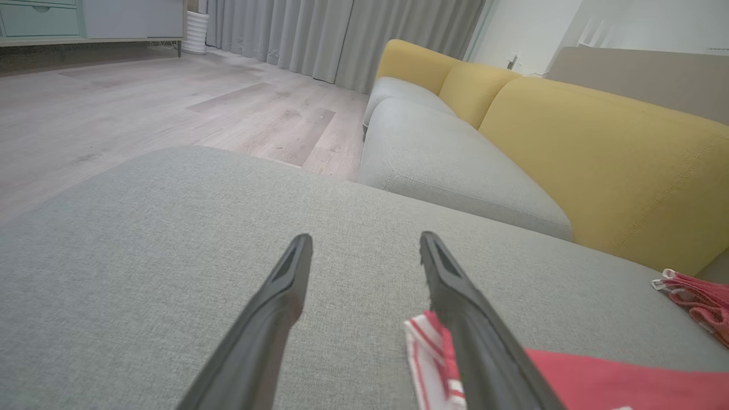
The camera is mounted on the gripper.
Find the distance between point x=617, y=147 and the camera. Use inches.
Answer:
28.4in
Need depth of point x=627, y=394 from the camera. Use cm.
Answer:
21.6cm
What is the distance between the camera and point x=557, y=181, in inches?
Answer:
35.1in
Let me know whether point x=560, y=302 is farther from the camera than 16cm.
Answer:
yes
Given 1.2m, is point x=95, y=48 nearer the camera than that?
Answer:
no
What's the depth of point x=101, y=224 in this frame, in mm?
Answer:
250mm
